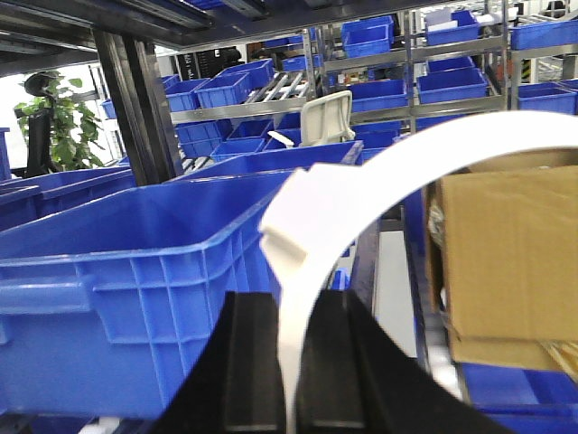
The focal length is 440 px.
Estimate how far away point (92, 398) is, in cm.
41.6
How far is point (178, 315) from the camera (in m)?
0.38
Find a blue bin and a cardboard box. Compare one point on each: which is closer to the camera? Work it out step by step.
Blue bin: pixel (137, 266), depth ≈ 37.0 cm
Cardboard box: pixel (504, 266), depth ≈ 40.7 cm
Depths: 37.0 < 40.7
Closer to the camera: blue bin
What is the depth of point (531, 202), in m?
0.39
